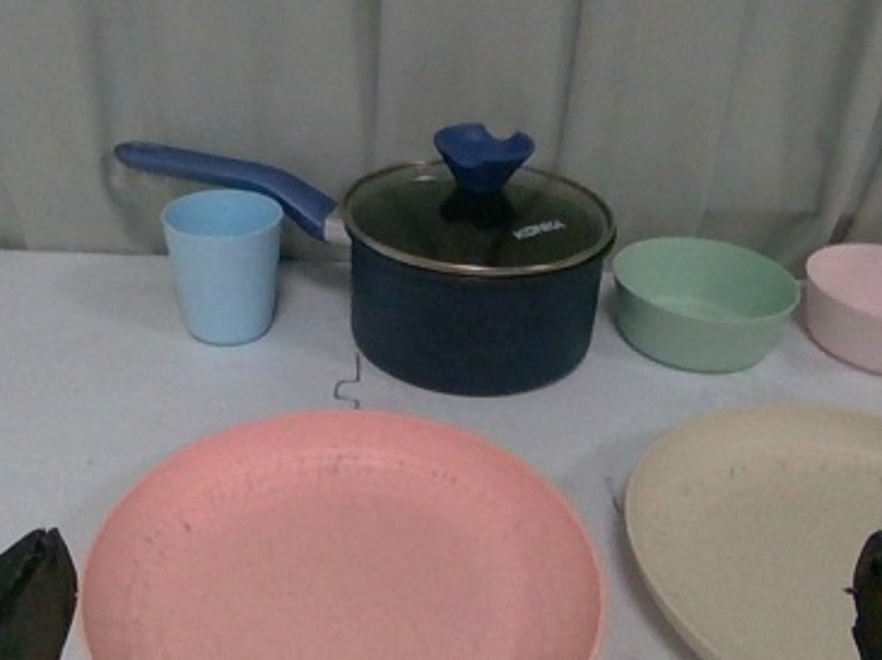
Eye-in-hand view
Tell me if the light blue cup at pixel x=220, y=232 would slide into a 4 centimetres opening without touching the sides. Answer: No.
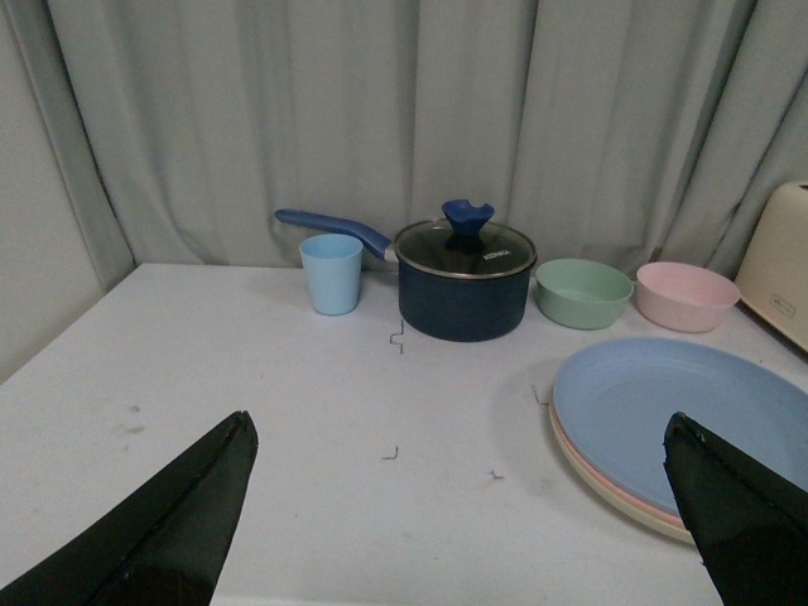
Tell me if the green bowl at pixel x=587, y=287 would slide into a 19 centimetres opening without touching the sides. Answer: Yes.
